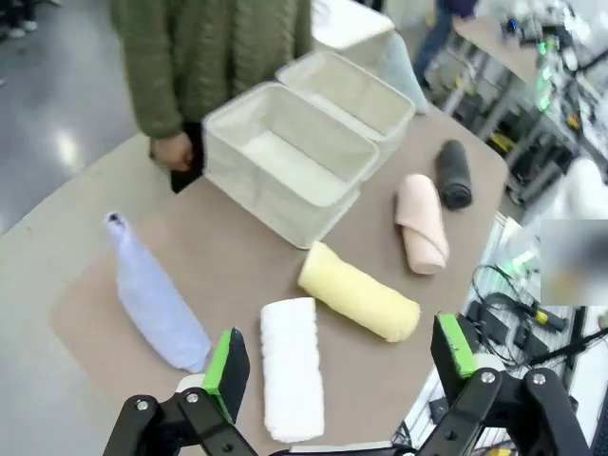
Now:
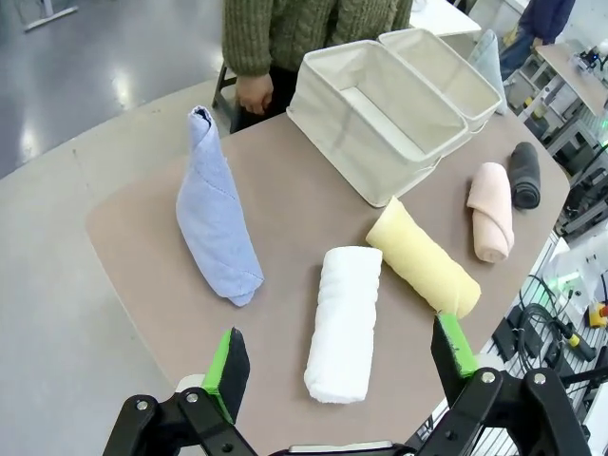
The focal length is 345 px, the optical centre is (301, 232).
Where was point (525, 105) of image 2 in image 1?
[456, 86]
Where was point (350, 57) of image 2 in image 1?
[253, 106]
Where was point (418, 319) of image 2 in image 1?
[365, 346]
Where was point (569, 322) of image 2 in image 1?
[534, 301]
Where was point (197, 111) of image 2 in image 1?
[110, 217]
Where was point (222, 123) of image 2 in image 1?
[163, 173]
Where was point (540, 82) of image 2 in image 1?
[468, 57]
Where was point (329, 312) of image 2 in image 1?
[273, 364]
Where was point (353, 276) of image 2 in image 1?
[288, 328]
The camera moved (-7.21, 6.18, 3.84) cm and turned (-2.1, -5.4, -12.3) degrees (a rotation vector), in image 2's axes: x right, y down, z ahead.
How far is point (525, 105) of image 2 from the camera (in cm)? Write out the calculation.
Same point in image 1: (456, 86)
Lens distortion: too large to triangulate
Depth by eye ≈ 213.0 cm
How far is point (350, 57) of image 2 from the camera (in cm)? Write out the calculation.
Same point in image 1: (253, 106)
Lens distortion: too large to triangulate
Depth by eye ≈ 64.2 cm
